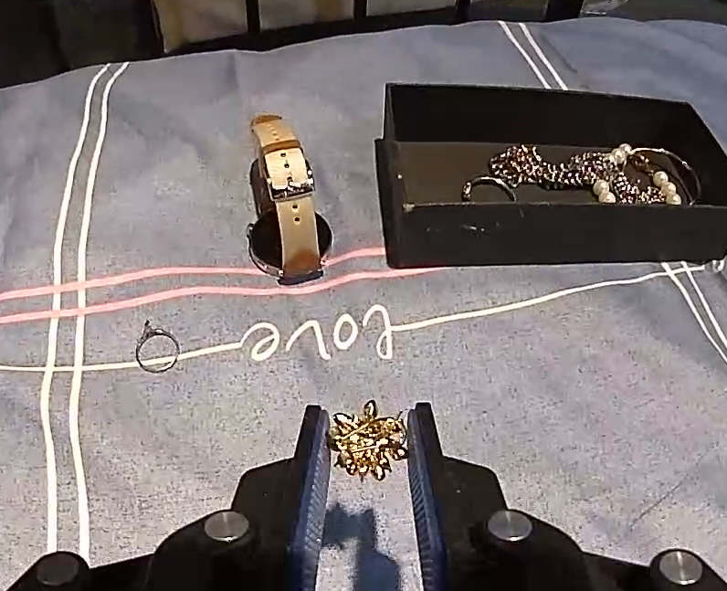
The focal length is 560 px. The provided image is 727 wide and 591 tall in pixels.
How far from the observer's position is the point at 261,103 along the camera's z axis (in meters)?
0.314

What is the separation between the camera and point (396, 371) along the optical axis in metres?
0.235

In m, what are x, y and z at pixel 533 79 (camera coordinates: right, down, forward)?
(0.119, -0.150, 0.357)

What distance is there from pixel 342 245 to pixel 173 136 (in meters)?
0.122

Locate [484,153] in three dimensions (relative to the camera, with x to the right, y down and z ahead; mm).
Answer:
(70, -82, 313)

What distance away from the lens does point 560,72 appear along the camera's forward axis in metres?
0.363

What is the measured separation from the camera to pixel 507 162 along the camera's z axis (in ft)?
0.997

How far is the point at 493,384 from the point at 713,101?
0.310m

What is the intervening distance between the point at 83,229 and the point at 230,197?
7.9 cm

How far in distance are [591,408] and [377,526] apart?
104mm

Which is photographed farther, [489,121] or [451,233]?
[489,121]

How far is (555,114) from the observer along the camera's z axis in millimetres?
301

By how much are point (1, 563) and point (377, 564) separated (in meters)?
0.143

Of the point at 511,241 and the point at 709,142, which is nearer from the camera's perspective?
the point at 511,241

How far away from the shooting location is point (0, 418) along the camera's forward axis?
0.197 metres

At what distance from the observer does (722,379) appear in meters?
0.228

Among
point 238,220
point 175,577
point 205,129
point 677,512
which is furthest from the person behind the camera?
point 205,129

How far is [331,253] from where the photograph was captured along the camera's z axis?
0.267 metres

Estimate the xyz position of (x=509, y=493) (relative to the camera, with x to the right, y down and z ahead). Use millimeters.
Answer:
(55, 76, 200)

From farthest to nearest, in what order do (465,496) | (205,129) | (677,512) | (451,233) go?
(205,129) > (451,233) > (677,512) > (465,496)

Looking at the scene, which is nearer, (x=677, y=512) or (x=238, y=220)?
(x=677, y=512)

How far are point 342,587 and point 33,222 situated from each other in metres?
0.233

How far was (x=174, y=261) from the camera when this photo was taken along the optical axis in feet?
0.836
